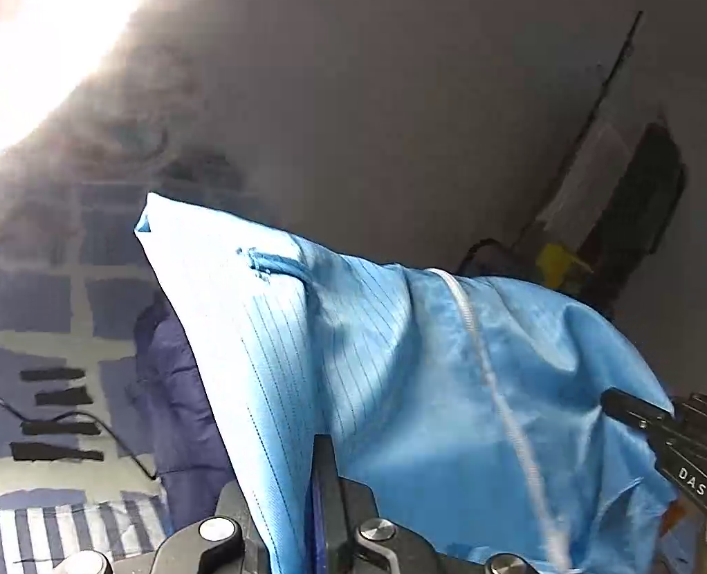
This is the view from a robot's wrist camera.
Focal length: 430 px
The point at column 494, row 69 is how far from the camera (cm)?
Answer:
About 121.3 centimeters from the camera.
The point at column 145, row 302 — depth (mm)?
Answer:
Somewhere near 441 millimeters.
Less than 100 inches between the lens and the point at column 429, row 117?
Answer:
Yes
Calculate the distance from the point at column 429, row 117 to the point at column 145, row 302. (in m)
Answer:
1.059 meters or so.
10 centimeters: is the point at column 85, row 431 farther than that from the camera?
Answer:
Yes
